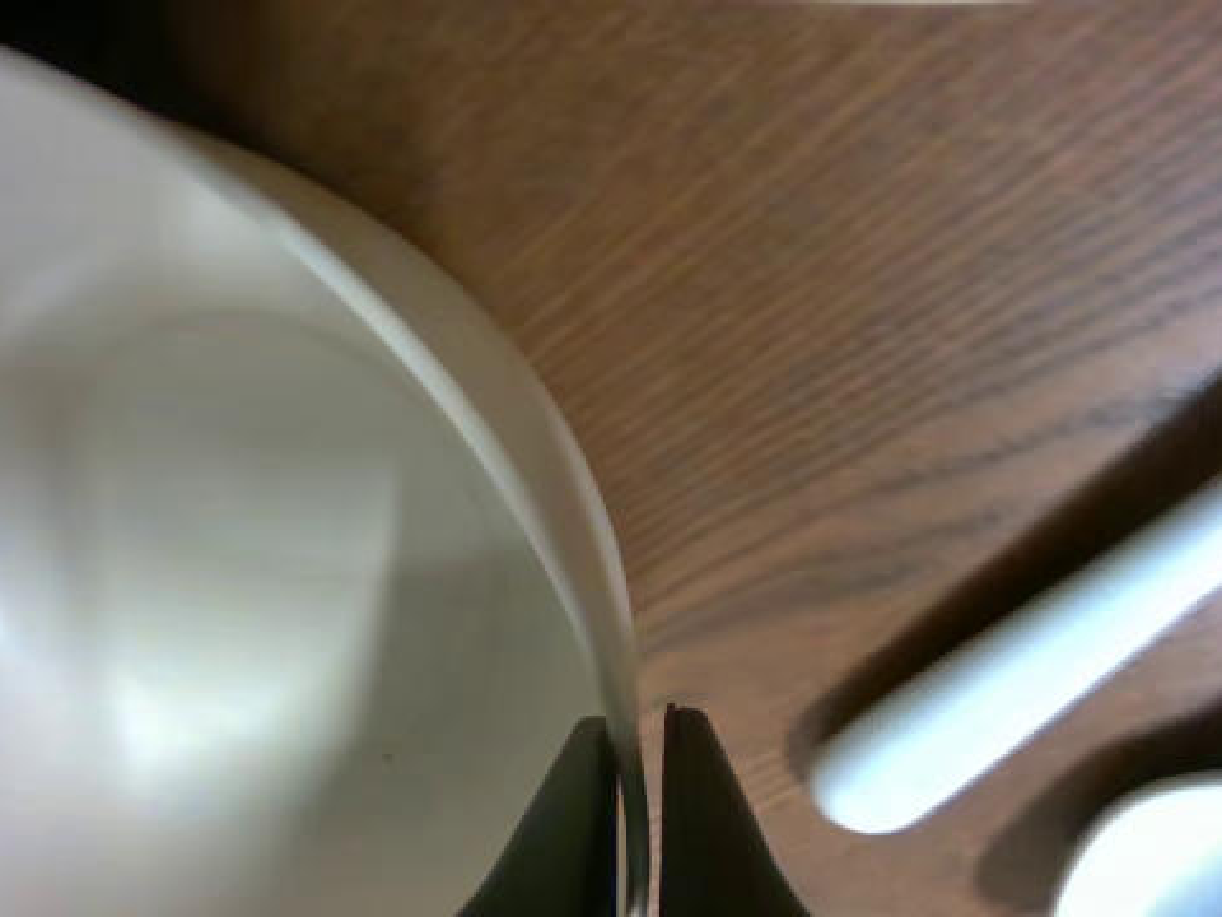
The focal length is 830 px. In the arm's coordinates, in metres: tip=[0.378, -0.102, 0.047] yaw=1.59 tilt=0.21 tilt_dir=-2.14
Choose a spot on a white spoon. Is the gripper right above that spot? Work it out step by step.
White spoon: pixel (940, 729)
Where the gripper would land: (674, 557)
Offset right in the picture ≈ 0.047 m
Offset up in the picture ≈ -0.024 m
Picture right, in the arm's axes = (cos(yaw), sin(yaw)) = (cos(1.59), sin(1.59)) = (-0.019, 1.000)
Picture up, in the arm's axes = (-sin(yaw), cos(yaw)) = (-1.000, -0.019)
Move = offset right · picture right + offset up · picture up = 0.047 · (-0.019, 1.000) + (-0.024) · (-1.000, -0.019) = (0.023, 0.047) m
Goal = tip + move = (0.378, -0.102) + (0.023, 0.047) = (0.401, -0.055) m
Length of the move = √(0.023² + 0.047²) = 0.052 m
Lined up (within 0.02 m)? 0.052 ≥ 0.02, so no
